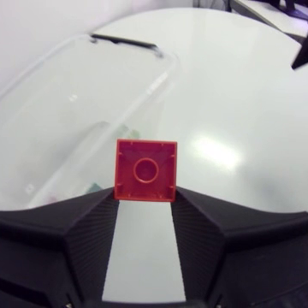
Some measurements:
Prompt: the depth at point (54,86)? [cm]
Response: About 24.8 cm.

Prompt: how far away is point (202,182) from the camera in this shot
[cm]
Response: About 30.2 cm.

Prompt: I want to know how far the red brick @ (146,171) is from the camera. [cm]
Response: About 10.3 cm.

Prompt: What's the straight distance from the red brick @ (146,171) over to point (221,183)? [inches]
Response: About 9.0 in.

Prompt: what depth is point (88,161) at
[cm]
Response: About 13.0 cm.

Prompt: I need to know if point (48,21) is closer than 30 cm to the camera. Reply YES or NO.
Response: NO.

